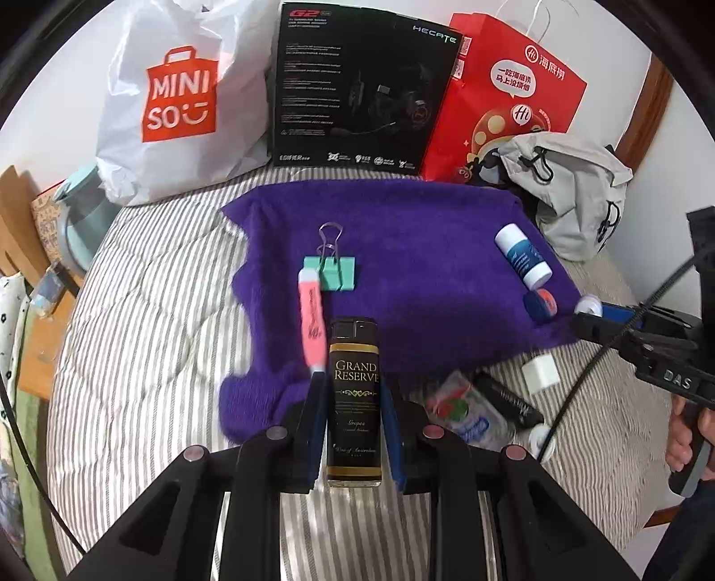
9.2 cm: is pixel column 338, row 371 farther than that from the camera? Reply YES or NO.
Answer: YES
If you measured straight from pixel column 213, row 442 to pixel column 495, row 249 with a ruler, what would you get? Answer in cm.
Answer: Approx. 34.2 cm
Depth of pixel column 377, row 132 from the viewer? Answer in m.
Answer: Approx. 0.302 m
